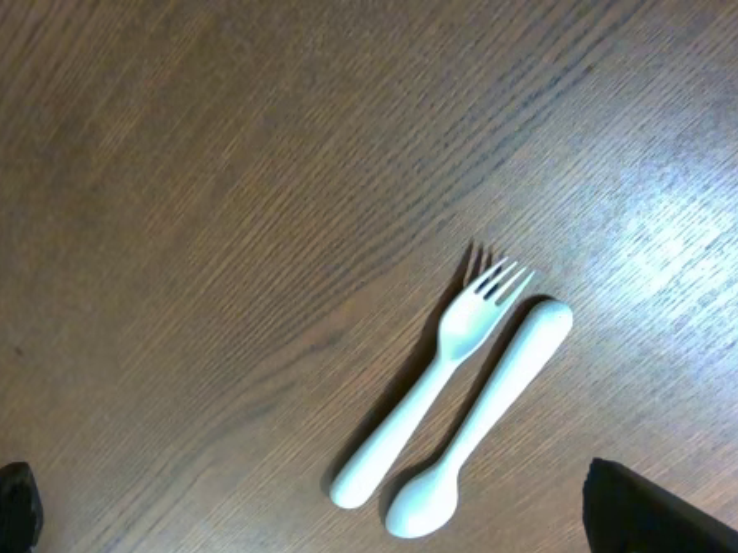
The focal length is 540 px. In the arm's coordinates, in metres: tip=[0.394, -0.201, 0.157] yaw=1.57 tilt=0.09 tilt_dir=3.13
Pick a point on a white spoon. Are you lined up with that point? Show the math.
White spoon: pixel (426, 499)
Going straight down, the gripper lands at: (299, 255)
Offset right in the image ≈ 0.069 m
Offset up in the image ≈ -0.134 m
Image right, in the arm's axes = (cos(yaw), sin(yaw)) = (cos(1.57), sin(1.57)) = (0.001, 1.000)
Image up, in the arm's axes = (-sin(yaw), cos(yaw)) = (-1.000, 0.001)
Move = offset right * image right + offset up * image up = 0.069 * (0.001, 1.000) + (-0.134) * (-1.000, 0.001) = (0.134, 0.069) m
Goal = tip + move = (0.394, -0.201) + (0.134, 0.069) = (0.528, -0.132) m
Distance to move = sqrt(0.134^2 + 0.069^2) = 0.151 m
Lined up (within 0.02 m)? 0.151 >= 0.02, so no
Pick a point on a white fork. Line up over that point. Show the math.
White fork: pixel (470, 320)
Going straight down, the gripper lands at: (299, 255)
Offset right in the image ≈ 0.081 m
Offset up in the image ≈ -0.030 m
Image right, in the arm's axes = (cos(yaw), sin(yaw)) = (cos(1.57), sin(1.57)) = (0.001, 1.000)
Image up, in the arm's axes = (-sin(yaw), cos(yaw)) = (-1.000, 0.001)
Move = offset right * image right + offset up * image up = 0.081 * (0.001, 1.000) + (-0.030) * (-1.000, 0.001) = (0.030, 0.081) m
Goal = tip + move = (0.394, -0.201) + (0.030, 0.081) = (0.424, -0.120) m
Distance to move = sqrt(0.030^2 + 0.081^2) = 0.086 m
Already lined up (within 0.02 m)? 0.086 >= 0.02, so no
